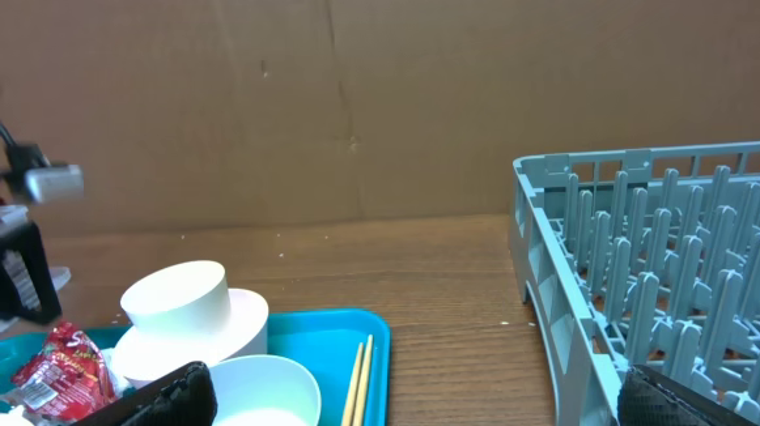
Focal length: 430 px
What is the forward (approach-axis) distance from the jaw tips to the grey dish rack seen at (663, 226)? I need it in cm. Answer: Still 27.6 centimeters.
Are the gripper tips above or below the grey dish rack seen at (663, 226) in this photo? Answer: In the photo, the gripper tips are below the grey dish rack seen at (663, 226).
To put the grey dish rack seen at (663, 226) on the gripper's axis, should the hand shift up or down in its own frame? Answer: Move the gripper down.
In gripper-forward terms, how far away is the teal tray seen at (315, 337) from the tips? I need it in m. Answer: Approx. 0.251 meters.
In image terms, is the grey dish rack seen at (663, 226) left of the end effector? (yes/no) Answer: no
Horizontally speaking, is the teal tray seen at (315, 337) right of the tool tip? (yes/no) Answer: no
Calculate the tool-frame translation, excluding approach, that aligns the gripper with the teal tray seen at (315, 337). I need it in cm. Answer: It's 9.6 centimeters to the left and 18.8 centimeters down.
